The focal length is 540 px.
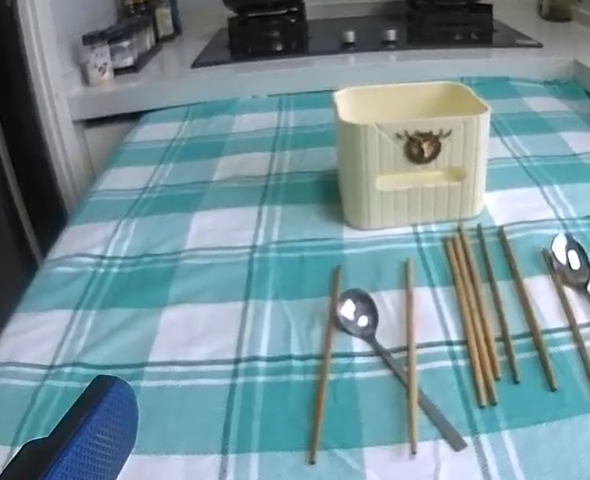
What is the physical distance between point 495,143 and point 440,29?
520mm

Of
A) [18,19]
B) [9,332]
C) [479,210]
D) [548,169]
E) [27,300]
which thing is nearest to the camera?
[9,332]

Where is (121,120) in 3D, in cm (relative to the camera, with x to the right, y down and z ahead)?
(-35.2, -23.5, 103.9)

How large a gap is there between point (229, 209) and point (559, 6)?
1188mm

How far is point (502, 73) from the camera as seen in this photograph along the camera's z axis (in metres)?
0.977

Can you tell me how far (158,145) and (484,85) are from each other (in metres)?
0.607

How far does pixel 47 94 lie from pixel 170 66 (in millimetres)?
276

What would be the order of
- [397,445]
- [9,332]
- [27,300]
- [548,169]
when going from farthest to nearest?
[548,169], [27,300], [9,332], [397,445]

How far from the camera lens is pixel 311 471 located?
34.0 centimetres

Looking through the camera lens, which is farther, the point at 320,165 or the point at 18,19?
the point at 18,19

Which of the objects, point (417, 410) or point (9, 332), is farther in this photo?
point (9, 332)

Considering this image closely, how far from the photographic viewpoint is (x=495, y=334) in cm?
42.8

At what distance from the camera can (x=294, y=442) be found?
0.363 m

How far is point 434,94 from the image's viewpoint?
0.628 meters

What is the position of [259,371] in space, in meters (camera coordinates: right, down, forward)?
(-0.030, 0.105, 0.428)

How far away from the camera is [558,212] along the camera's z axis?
1.902ft

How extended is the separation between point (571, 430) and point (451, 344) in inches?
4.88

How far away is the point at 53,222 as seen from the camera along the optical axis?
107.5 centimetres

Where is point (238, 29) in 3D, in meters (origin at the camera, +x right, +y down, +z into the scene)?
(-0.137, -0.471, 1.167)

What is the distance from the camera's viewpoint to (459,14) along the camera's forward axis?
113.5 centimetres

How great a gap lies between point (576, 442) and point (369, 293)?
23.4 centimetres

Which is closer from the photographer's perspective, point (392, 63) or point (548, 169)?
point (548, 169)

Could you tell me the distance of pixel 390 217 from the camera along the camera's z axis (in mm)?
583
